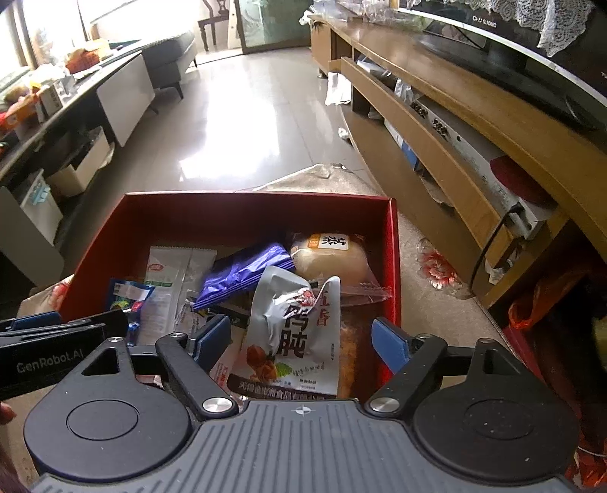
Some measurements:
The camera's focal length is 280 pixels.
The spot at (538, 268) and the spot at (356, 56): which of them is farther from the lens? the spot at (356, 56)
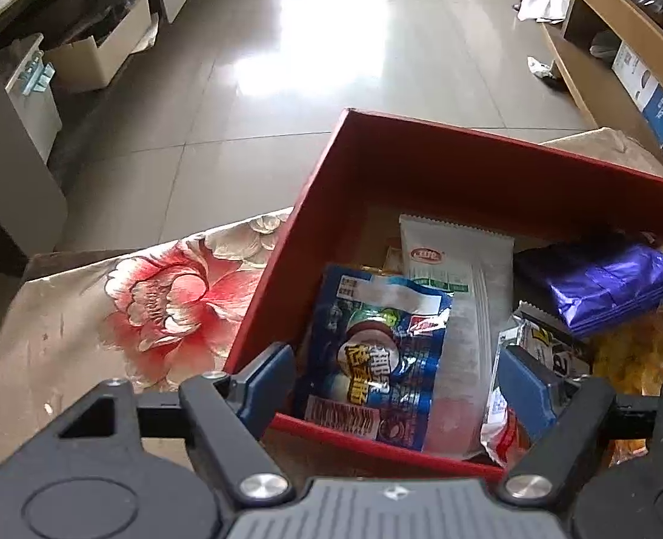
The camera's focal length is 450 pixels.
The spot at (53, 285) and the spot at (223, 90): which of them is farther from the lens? the spot at (223, 90)
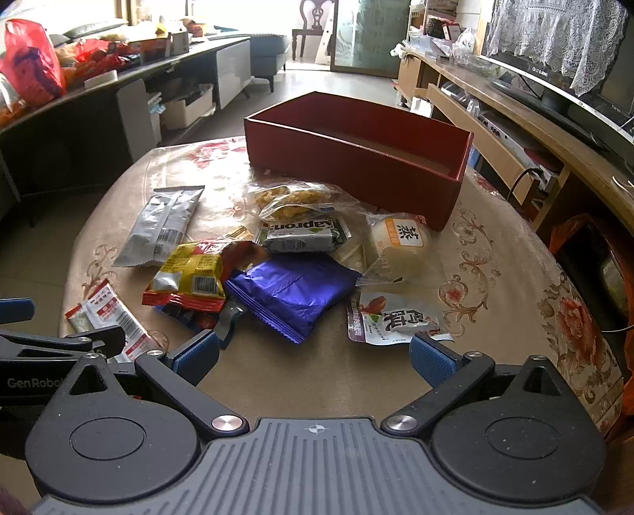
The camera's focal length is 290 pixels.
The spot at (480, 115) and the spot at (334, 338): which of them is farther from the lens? the spot at (480, 115)
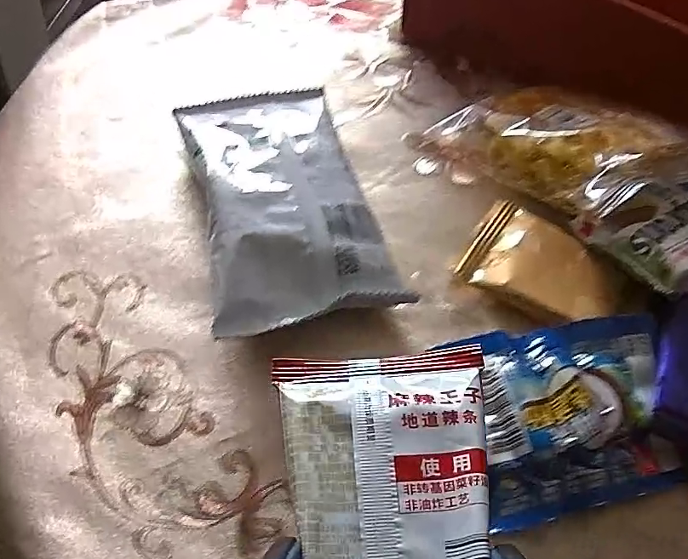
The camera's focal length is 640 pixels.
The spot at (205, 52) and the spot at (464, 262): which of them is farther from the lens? the spot at (205, 52)
